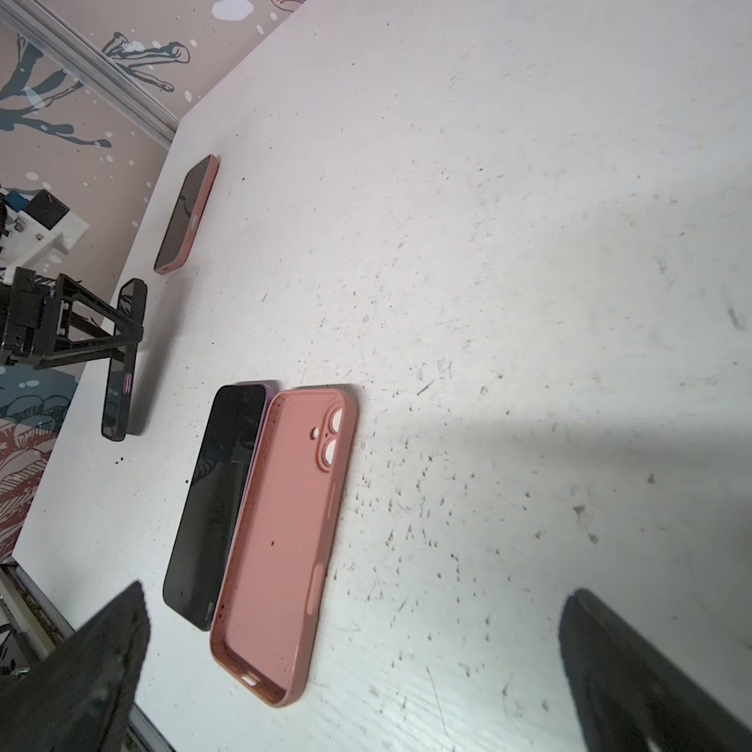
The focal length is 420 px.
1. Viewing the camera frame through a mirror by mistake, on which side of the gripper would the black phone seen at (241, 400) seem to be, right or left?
right
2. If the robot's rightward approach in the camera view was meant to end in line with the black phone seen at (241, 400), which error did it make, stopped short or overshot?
overshot
